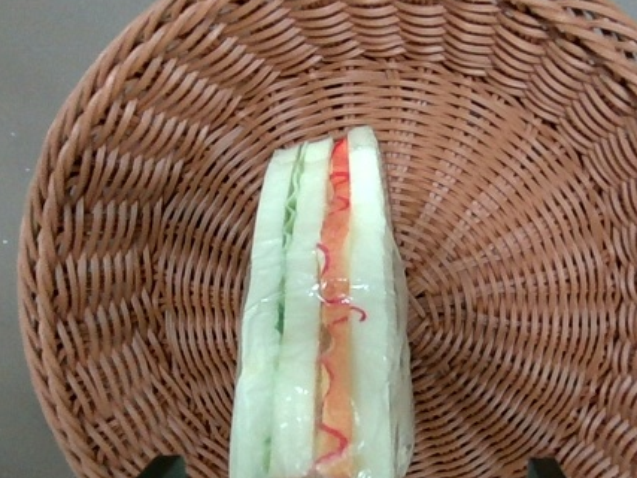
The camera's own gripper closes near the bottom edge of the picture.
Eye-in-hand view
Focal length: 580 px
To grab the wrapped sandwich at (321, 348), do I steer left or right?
Relative to the end effector, the wrapped sandwich at (321, 348) falls on the left.
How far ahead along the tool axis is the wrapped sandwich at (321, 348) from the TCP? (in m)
In the gripper's forward direction, the gap from the tips to the wrapped sandwich at (321, 348) measures 0.023 m.
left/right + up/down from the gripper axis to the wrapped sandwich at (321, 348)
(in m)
To center the wrapped sandwich at (321, 348) on the tool axis, the gripper moves 0.014 m left and 0.028 m up.
